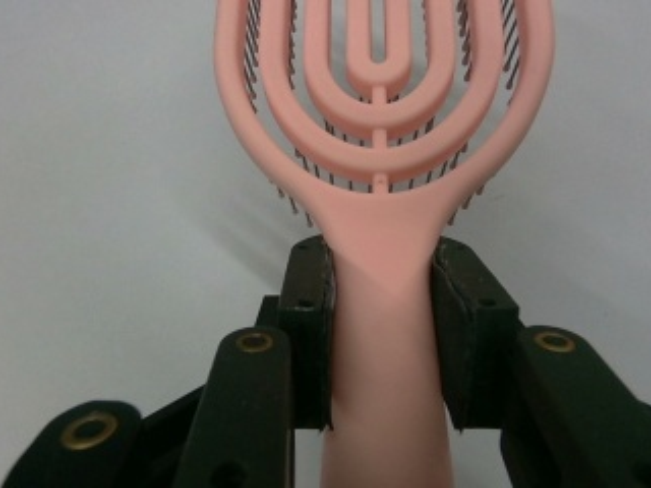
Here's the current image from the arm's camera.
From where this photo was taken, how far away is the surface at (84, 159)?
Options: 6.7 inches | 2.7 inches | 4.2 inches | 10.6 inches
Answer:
6.7 inches
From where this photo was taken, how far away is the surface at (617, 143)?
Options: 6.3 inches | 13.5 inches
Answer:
6.3 inches
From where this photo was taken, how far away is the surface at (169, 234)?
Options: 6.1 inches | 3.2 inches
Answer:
6.1 inches
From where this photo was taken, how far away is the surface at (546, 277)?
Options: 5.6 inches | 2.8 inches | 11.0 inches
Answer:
5.6 inches
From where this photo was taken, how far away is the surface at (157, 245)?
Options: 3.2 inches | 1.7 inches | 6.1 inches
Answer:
6.1 inches
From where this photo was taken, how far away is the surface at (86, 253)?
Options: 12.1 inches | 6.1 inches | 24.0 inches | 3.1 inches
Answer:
6.1 inches
